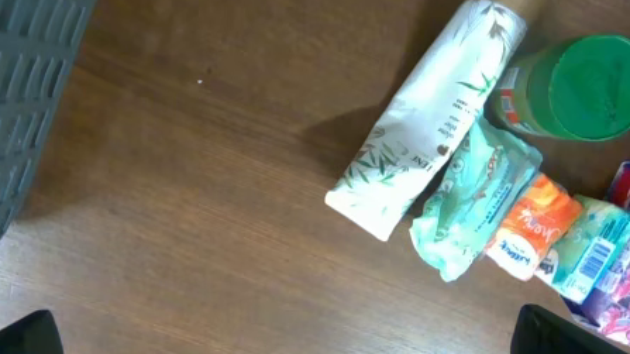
(1) If the camera were pointing due south, would the lid at (601, 85) be east or west of the blue-green packet at (493, 165)?
Solution: West
(2) If a sideways scanning beam hits the blue-green packet at (493, 165) after the lid at (601, 85), is it travelling toward the right or left?
Solution: Left
